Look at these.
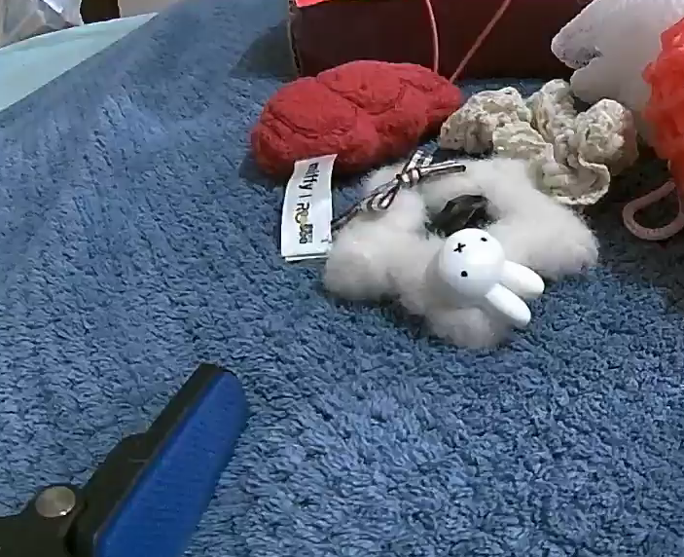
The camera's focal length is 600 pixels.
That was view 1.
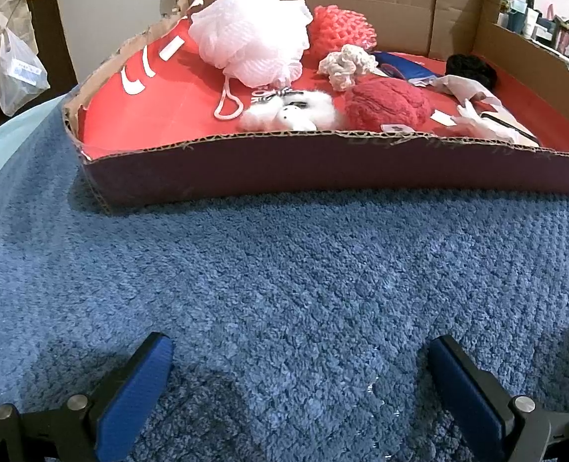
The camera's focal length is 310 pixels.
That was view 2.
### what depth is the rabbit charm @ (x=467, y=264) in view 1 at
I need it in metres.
0.115m

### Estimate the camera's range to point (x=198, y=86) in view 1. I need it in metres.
0.278m

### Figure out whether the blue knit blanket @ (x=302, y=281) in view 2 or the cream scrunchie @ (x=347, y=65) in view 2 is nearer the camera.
the blue knit blanket

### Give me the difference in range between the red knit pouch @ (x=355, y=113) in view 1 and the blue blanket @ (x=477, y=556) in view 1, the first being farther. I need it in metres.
0.093m

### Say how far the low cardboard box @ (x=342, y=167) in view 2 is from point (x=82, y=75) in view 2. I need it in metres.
1.621m

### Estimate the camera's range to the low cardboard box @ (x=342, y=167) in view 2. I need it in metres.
0.127m

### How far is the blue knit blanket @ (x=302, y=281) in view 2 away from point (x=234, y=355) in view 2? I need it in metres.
0.039m

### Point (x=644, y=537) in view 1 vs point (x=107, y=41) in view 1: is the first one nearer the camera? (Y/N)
Y

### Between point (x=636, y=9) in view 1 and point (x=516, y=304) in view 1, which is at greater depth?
point (x=636, y=9) in view 1

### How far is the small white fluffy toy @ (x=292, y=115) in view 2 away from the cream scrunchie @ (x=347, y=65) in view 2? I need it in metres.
0.075m

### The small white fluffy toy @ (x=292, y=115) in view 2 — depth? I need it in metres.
0.159m

